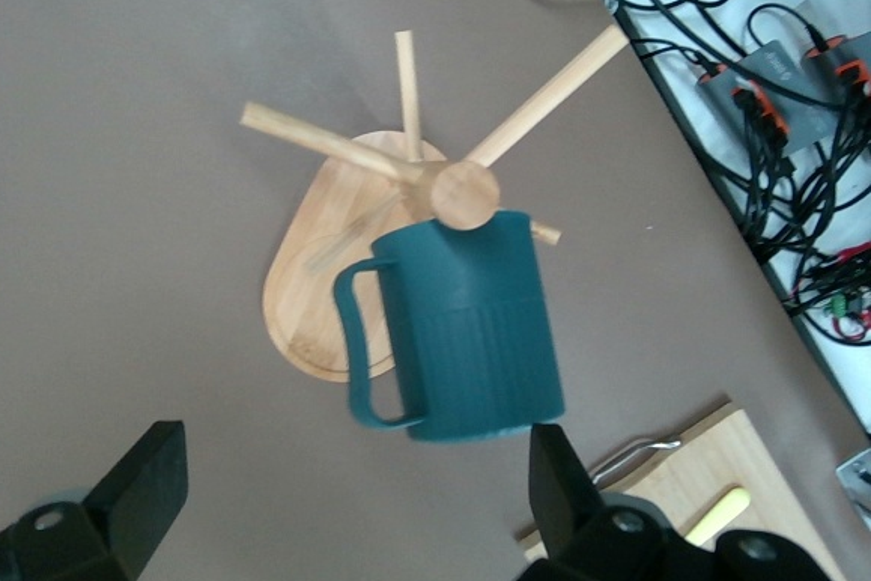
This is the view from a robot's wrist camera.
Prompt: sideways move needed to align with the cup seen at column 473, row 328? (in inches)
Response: 1.7 in to the right, approximately.

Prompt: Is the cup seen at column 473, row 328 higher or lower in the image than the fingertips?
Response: In the image, the cup seen at column 473, row 328 appears higher than the fingertips.

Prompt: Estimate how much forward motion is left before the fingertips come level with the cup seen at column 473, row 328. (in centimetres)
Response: Around 9.1 cm forward.

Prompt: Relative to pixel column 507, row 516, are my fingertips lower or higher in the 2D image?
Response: In the 2D image, the fingertips appear higher than pixel column 507, row 516.

